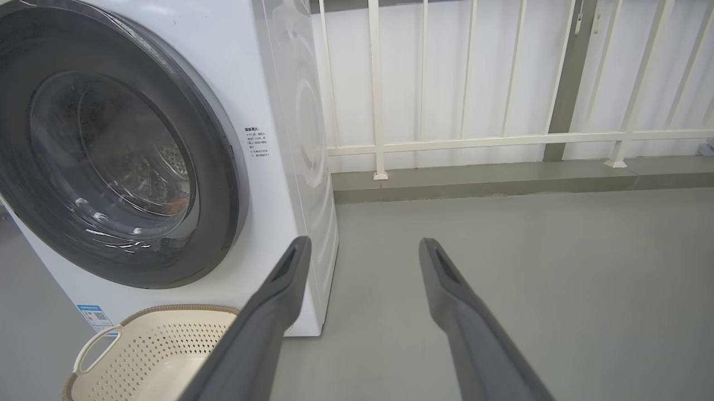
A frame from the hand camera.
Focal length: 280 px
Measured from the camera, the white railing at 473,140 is 118.2 cm away.
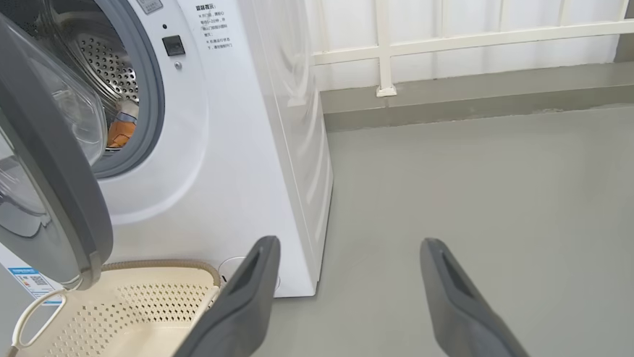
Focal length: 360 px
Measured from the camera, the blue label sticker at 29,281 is 66.9 cm away.
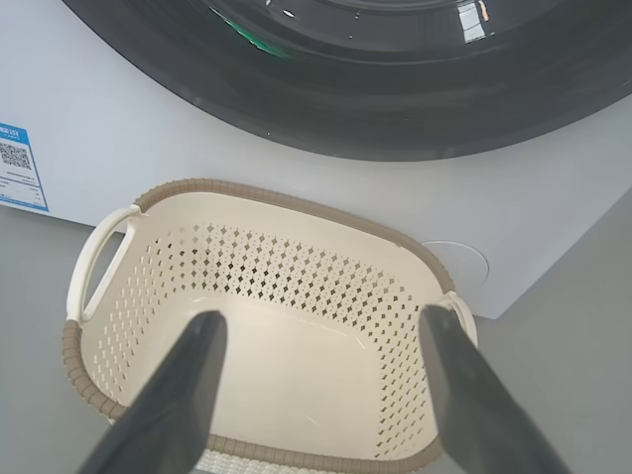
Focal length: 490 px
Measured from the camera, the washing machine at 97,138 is 40.6 cm away.
